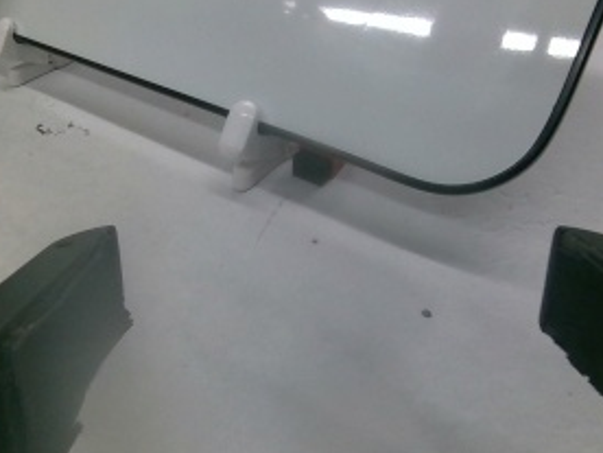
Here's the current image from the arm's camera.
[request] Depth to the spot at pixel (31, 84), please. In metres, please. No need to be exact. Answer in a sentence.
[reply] It's 0.26 meters away.
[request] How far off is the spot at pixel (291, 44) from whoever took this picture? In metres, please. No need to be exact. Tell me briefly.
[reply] Looks like 0.17 meters.
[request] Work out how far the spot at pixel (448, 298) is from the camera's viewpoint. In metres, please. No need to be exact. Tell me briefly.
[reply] 0.16 meters, roughly.
